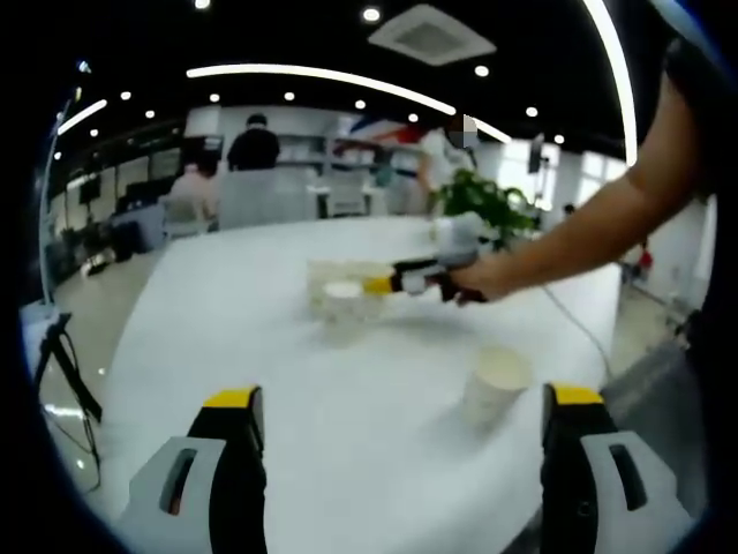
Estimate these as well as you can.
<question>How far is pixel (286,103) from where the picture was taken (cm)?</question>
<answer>375 cm.</answer>
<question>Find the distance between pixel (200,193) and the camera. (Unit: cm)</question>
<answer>157 cm.</answer>
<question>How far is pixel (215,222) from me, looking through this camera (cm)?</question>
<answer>178 cm.</answer>
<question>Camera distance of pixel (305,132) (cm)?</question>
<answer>426 cm.</answer>
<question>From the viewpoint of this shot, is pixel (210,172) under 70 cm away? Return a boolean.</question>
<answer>False</answer>
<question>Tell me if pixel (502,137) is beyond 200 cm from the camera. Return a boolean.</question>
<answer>True</answer>
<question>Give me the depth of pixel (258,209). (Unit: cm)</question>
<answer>96 cm.</answer>
